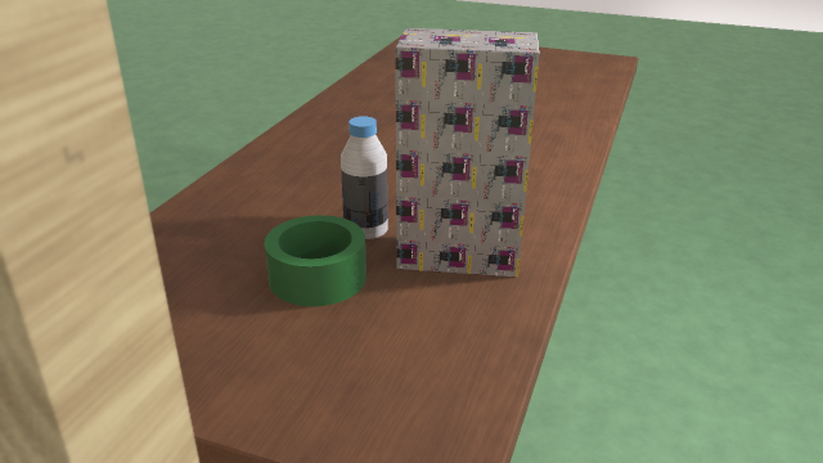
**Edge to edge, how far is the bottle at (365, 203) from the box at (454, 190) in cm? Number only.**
2.4

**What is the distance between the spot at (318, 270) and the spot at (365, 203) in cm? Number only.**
13.8

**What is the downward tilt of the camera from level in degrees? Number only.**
30

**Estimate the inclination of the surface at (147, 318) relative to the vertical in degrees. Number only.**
0

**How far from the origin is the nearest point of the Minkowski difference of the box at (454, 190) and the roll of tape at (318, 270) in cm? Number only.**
3.4

